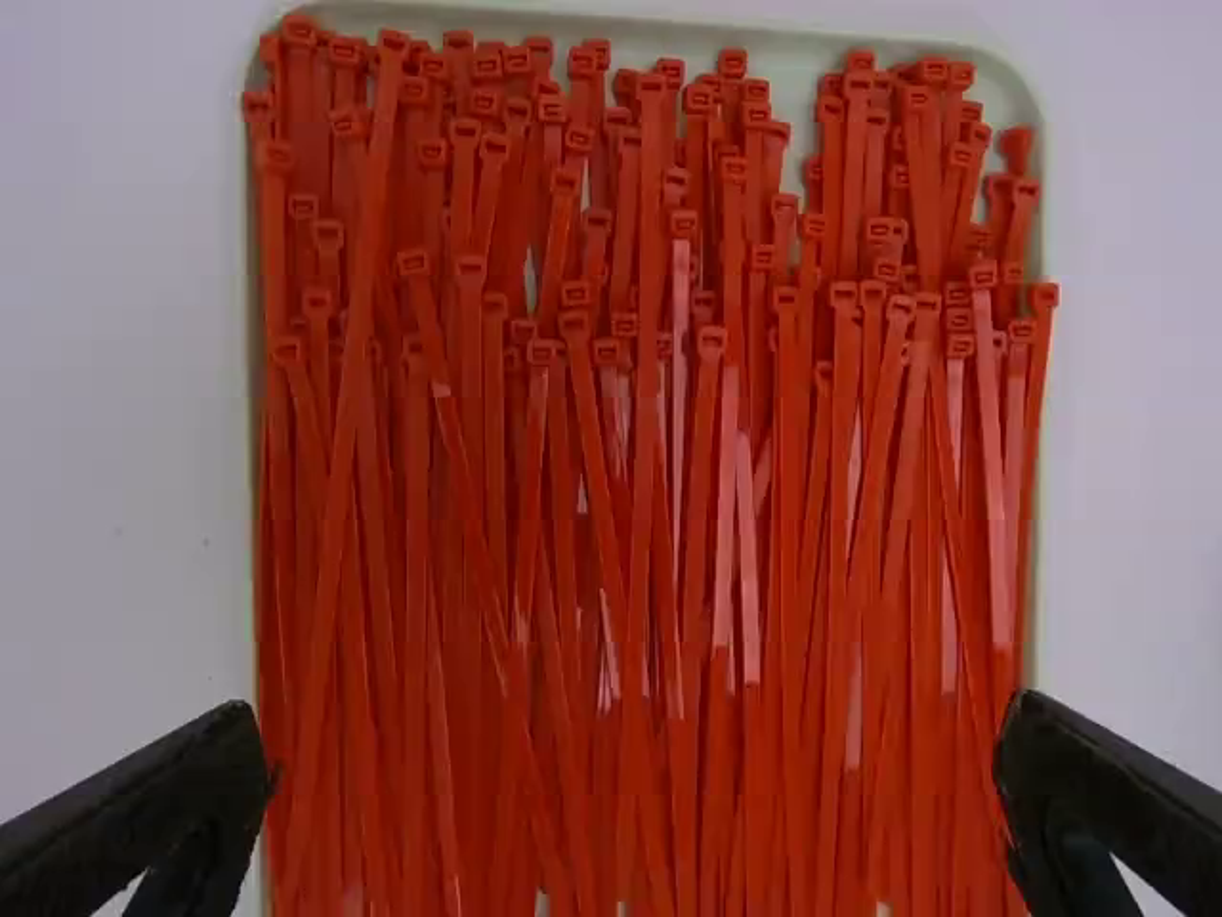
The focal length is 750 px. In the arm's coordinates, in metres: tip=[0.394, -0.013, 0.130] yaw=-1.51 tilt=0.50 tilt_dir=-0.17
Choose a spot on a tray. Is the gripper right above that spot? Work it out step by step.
Tray: pixel (1026, 113)
Going straight down, the gripper lands at: (575, 585)
Gap right in the picture ≈ 0.158 m
Gap up in the picture ≈ 0.160 m
Picture right, in the arm's axes = (cos(yaw), sin(yaw)) = (cos(-1.51), sin(-1.51)) = (0.061, -0.998)
Picture up, in the arm's axes = (-sin(yaw), cos(yaw)) = (0.998, 0.061)
Move = gap right * picture right + gap up * picture up = 0.158 * (0.061, -0.998) + 0.160 * (0.998, 0.061) = (0.169, -0.148) m
New position = tip + move = (0.394, -0.013) + (0.169, -0.148) = (0.563, -0.161) m
Length of the move = sqrt(0.169^2 + (-0.148)^2) = 0.225 m
Lined up (within 0.02 m)? 0.225 >= 0.02, so no
